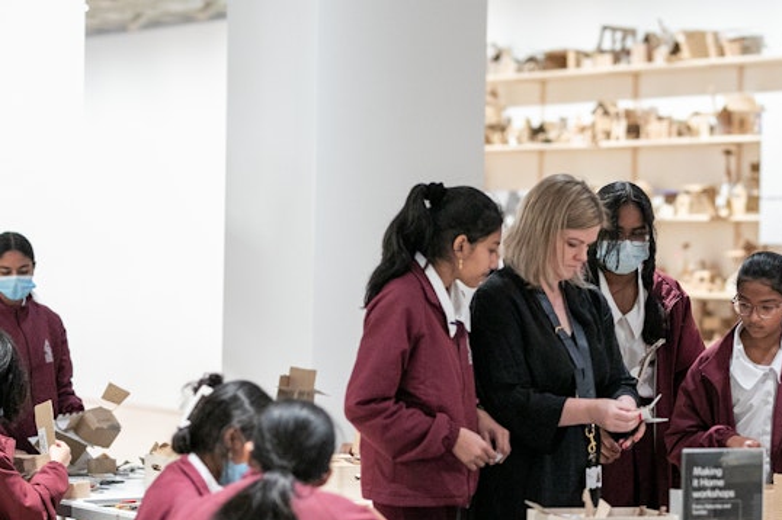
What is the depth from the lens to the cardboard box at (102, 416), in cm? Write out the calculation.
Opposite edges: (129, 393), (83, 441)
Real size across the line of sight ≈ 22.5 cm
Apparent size = √((129 - 83)² + (441 - 393)²) = 66 px
Focal length ≈ 1760 px
Depth = focal length · real size / apparent size = 1760 · 22.5 / 66 = 600.0 cm
